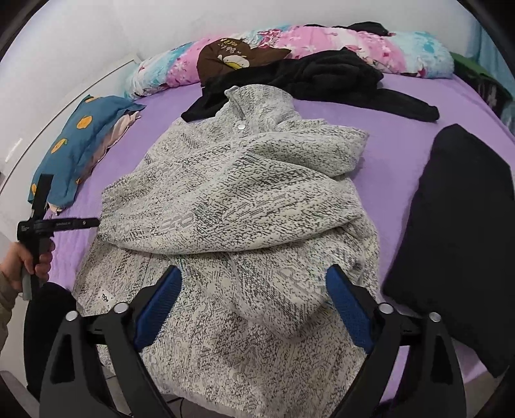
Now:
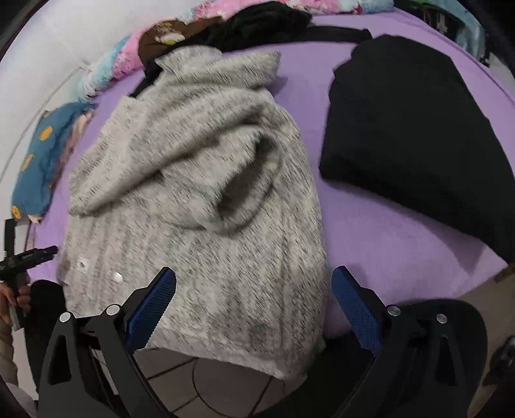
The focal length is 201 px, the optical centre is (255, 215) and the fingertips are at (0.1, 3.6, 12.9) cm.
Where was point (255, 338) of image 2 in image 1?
[289, 417]
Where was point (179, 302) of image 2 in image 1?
[221, 378]
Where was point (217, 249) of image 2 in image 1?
[276, 347]
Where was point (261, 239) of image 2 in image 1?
[320, 347]
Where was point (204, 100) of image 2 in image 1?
[297, 189]
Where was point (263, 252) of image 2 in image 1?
[319, 358]
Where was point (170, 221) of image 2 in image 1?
[229, 307]
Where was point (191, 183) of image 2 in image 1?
[268, 287]
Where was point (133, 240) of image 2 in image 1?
[178, 307]
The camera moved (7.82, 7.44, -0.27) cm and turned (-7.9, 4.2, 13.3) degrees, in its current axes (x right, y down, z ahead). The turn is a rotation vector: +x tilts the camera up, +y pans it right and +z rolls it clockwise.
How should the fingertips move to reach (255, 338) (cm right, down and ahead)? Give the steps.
Same point in image 1: (289, 417)
Lens distortion: too large to triangulate
Depth by eye ≈ 16.9 cm
Right of the camera ≈ 0.0 cm
Down from the camera ≈ 12.0 cm
From the fingertips = (right, down, depth) - fingertips = (0.0, 12.0, 16.9) - (0.1, 3.6, 12.9) = (-0.1, 8.4, 4.0) cm
Would the fingertips close on that exact spot? no
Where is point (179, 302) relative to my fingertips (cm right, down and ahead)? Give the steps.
Same point in image 1: (221, 378)
Lens distortion: too large to triangulate
Depth by eye ≈ 20.2 cm
Right of the camera ≈ -8.7 cm
Down from the camera ≈ 9.9 cm
From the fingertips = (right, down, depth) - fingertips = (-8.7, 9.9, 20.2) - (0.1, 3.6, 12.9) = (-8.8, 6.3, 7.3) cm
Would the fingertips close on that exact spot? no
